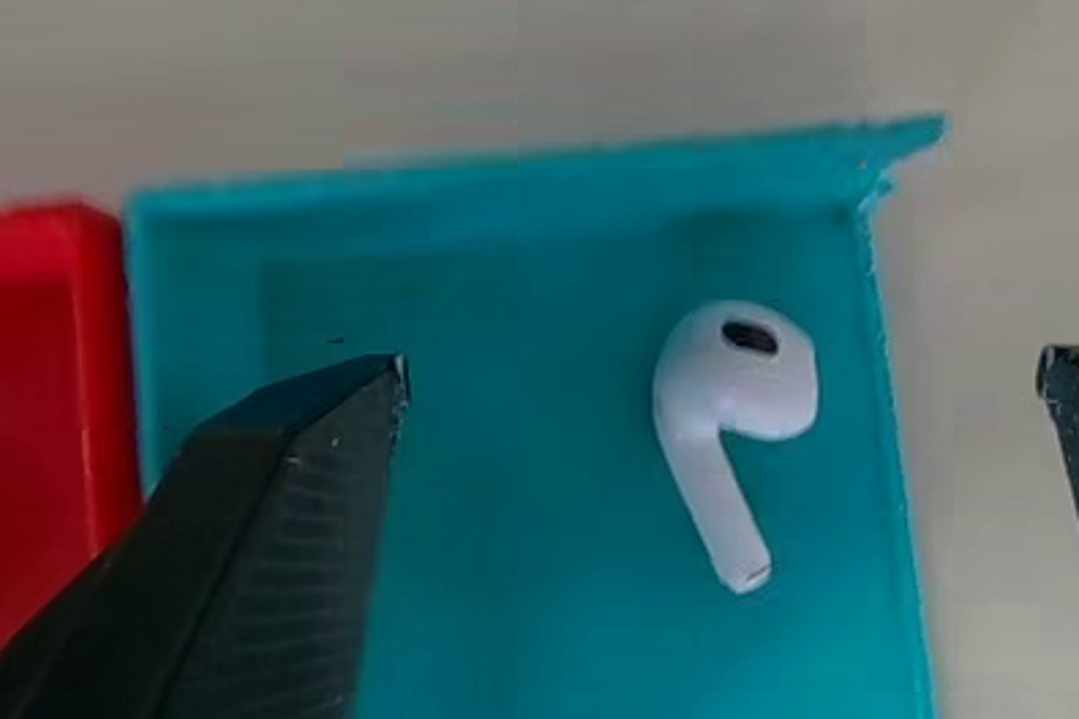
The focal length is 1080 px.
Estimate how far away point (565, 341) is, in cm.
12.3
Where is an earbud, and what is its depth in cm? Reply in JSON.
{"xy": [731, 390], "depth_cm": 11.6}
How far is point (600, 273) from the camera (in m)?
0.125
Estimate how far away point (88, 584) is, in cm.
6.2
